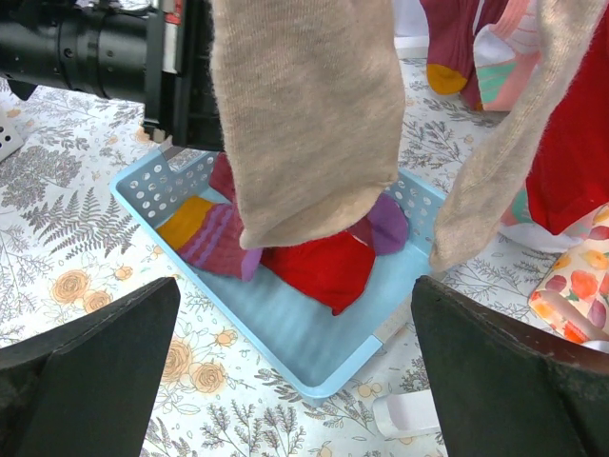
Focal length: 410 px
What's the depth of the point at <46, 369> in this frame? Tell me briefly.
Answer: Looks like 7 centimetres.
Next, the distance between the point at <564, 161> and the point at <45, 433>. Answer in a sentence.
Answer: That's roughly 31 centimetres.
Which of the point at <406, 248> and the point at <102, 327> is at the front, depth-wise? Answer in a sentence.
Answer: Pretty sure it's the point at <102, 327>.
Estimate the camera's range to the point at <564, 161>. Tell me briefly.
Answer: Estimated at 28 centimetres.
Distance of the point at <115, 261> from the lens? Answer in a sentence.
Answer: Its depth is about 44 centimetres.
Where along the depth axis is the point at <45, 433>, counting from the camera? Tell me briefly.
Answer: Maybe 7 centimetres.
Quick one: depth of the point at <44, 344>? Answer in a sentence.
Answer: I'd say 8 centimetres.
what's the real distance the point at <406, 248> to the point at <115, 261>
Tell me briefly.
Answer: About 31 centimetres.
